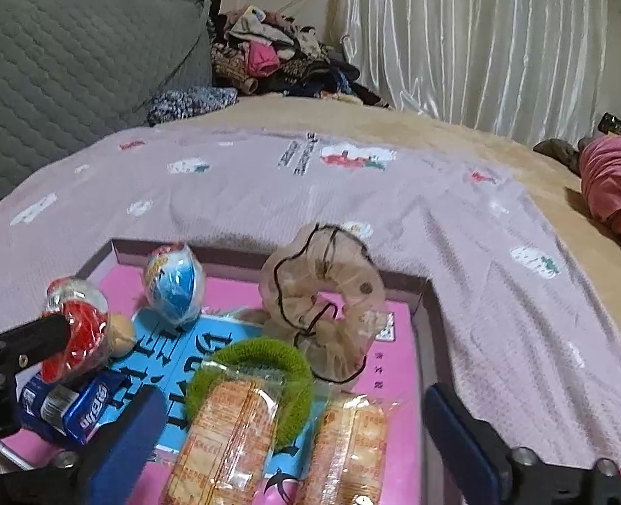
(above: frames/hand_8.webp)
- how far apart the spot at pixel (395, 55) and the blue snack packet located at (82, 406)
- 2426 millimetres.
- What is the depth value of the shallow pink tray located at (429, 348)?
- 231 millimetres.
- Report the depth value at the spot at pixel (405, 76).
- 2020 millimetres.
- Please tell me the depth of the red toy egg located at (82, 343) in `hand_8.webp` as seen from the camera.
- 156 millimetres.
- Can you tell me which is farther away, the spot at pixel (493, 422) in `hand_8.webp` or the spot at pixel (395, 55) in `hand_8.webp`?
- The spot at pixel (395, 55) in `hand_8.webp`.
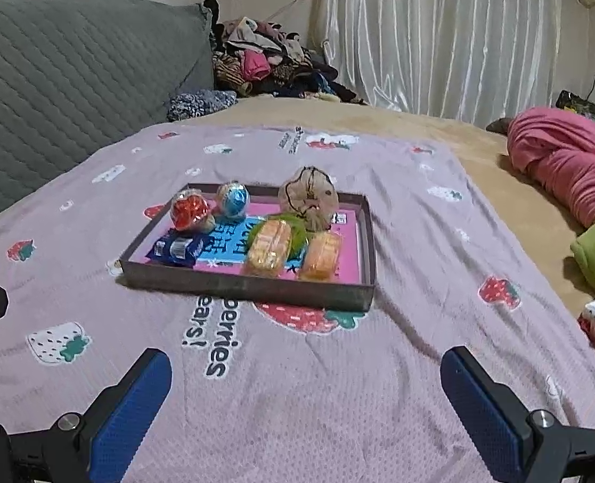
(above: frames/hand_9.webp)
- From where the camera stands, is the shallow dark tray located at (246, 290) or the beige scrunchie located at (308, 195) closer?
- The shallow dark tray.
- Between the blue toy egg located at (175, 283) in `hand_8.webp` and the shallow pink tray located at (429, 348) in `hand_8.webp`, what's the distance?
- 191 millimetres.
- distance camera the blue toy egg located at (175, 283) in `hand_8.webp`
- 223 millimetres.
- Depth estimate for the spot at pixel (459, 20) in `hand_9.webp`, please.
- 1992 millimetres.
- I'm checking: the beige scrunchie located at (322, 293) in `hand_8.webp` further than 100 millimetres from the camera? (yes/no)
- Yes.
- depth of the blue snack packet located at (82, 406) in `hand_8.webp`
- 155 millimetres.
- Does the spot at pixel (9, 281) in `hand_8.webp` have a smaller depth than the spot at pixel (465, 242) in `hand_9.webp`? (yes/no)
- Yes.
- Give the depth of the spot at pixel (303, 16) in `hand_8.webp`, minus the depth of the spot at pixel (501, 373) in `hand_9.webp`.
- 1777 millimetres.
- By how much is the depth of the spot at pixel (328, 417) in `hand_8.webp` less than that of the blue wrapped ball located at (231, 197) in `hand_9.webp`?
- 305 millimetres.
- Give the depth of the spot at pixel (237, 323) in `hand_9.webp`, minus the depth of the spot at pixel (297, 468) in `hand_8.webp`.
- 164 millimetres.
